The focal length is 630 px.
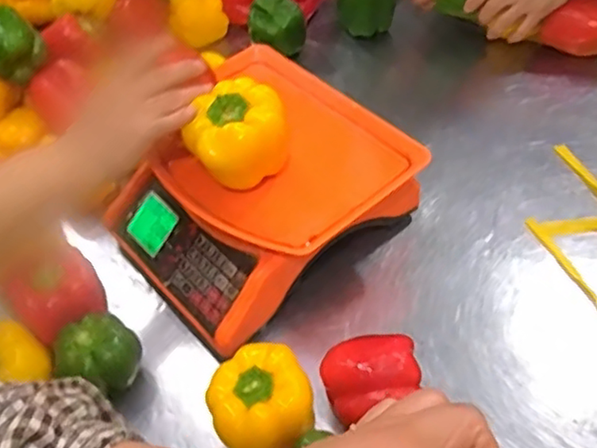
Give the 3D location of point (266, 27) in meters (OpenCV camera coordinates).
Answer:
(-0.049, -0.300, 0.964)

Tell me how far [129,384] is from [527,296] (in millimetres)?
423

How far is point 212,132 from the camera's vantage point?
585 millimetres

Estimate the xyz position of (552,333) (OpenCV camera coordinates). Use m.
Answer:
(0.261, 0.112, 0.648)

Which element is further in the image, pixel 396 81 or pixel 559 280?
pixel 396 81

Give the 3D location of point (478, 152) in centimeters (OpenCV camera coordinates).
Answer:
(23.5, -9.4, 82.6)

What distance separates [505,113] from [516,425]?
459 mm

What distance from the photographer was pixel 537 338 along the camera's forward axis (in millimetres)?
645

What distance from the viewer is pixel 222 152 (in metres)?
0.577

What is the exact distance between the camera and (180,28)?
98.0cm

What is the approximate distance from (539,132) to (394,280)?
1.045ft

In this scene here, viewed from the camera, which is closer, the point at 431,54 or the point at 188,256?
the point at 188,256

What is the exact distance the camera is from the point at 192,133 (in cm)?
58.7

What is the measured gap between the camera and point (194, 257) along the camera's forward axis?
2.206 feet

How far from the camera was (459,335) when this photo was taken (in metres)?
0.652

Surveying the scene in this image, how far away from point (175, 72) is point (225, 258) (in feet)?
0.628

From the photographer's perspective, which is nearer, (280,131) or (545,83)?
(280,131)

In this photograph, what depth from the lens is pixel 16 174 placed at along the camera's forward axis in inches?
22.00

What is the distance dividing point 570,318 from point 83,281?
0.499 m

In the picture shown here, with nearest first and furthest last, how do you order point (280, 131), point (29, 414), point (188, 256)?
point (29, 414), point (280, 131), point (188, 256)

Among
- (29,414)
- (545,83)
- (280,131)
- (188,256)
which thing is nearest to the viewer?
(29,414)

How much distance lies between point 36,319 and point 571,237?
582mm

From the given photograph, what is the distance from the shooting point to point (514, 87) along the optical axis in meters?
0.919
